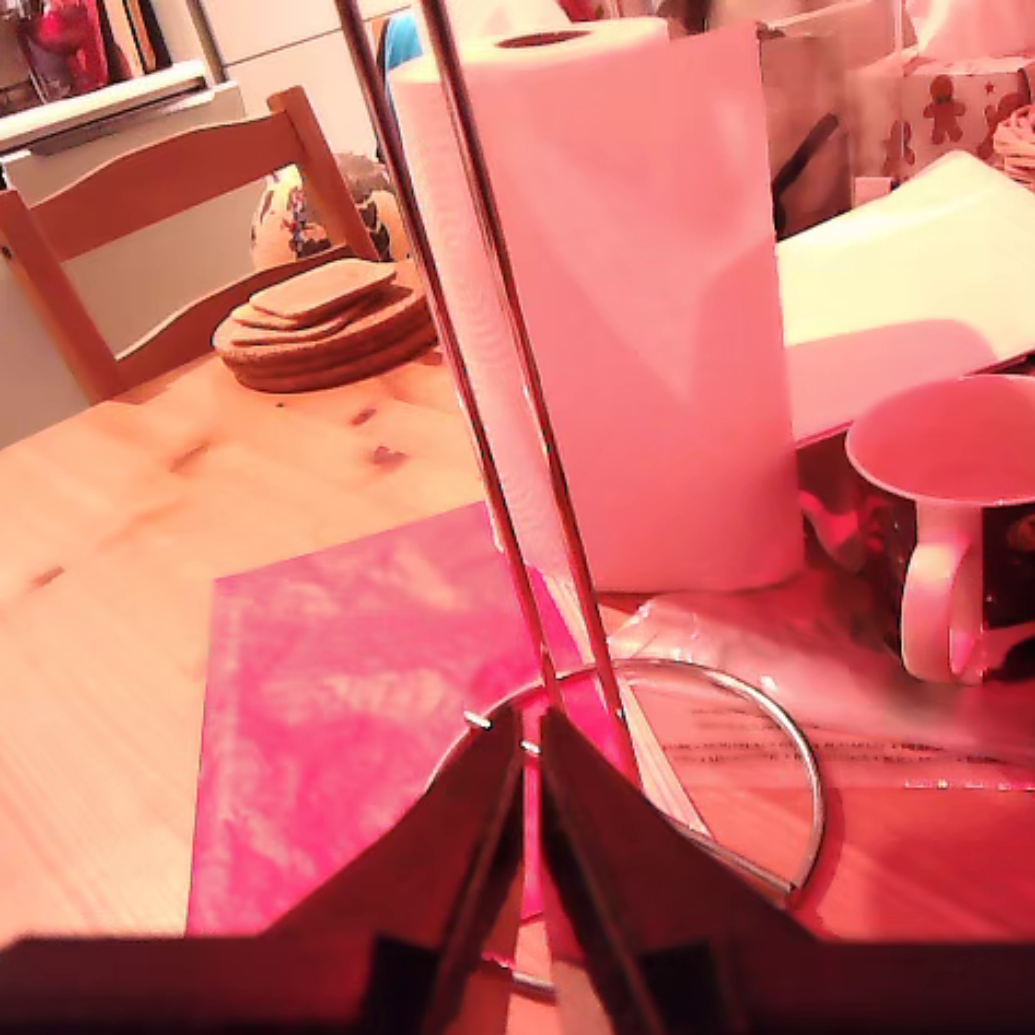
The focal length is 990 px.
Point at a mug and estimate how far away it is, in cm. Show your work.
Location: (987, 471)
Edges: (975, 376), (1016, 644)
Span in pixels = sqrt((1016 - 975)^2 + (644 - 376)^2) = 271 px
Physical span: about 9.7 cm
Depth = focal length * physical span / span in pixels = 990 * 9.7 / 271 = 35.4 cm
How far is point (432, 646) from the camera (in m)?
0.433
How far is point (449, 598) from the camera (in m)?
0.462
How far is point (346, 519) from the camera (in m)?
0.553
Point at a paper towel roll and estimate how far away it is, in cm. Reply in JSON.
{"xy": [622, 136], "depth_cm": 31.2}
